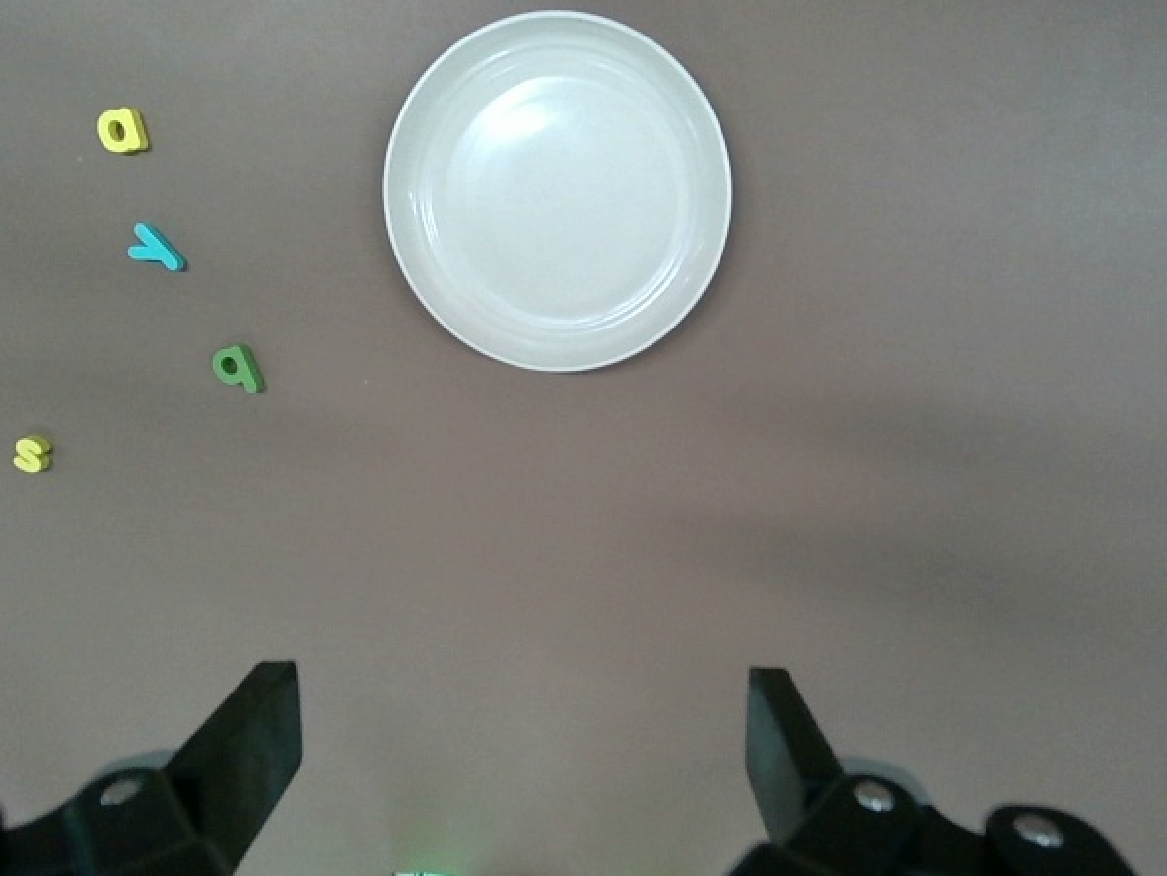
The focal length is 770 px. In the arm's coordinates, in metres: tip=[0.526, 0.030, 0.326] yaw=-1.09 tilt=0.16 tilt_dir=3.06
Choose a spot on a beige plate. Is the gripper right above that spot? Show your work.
Beige plate: pixel (558, 188)
Where the gripper would land: (603, 368)
Gap right in the picture: about -0.026 m
Gap up in the picture: about 0.110 m
Picture right, in the arm's axes = (cos(yaw), sin(yaw)) = (cos(-1.09), sin(-1.09)) = (0.462, -0.887)
Picture up, in the arm's axes = (-sin(yaw), cos(yaw)) = (0.887, 0.462)
Move = gap right * picture right + gap up * picture up = -0.026 * (0.462, -0.887) + 0.110 * (0.887, 0.462) = (0.086, 0.074) m
New position = tip + move = (0.526, 0.030) + (0.086, 0.074) = (0.612, 0.104) m
Distance to move = sqrt(0.086^2 + 0.074^2) = 0.113 m
Lined up (within 0.02 m)? 0.113 >= 0.02, so no
